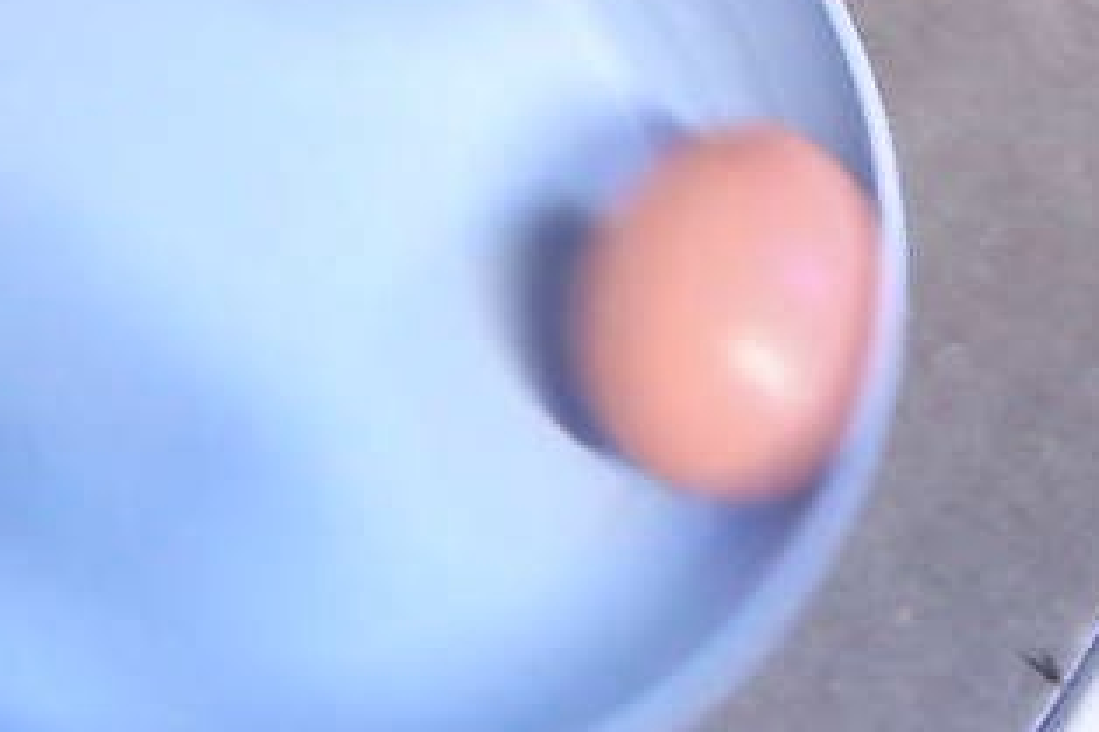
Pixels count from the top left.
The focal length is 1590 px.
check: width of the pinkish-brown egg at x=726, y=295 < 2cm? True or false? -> False.
